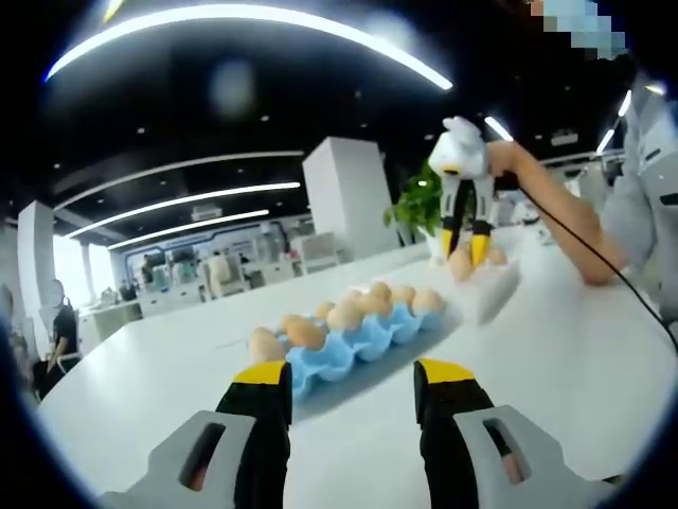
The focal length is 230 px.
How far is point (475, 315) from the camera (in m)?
0.25
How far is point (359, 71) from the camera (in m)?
2.14
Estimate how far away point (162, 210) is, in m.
3.56
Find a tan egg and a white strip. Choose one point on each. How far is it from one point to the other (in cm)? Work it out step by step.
Tan egg: pixel (304, 333), depth ≈ 23.0 cm
White strip: pixel (257, 212), depth ≈ 467.2 cm
Difference in the image plane ≈ 225.0 cm
Depth difference = 467.2 - 23.0 = 444.2 cm
Straight-line distance = √(difference in the image plane² + depth difference²) = √(225.0² + 444.2²) = 497.9 cm
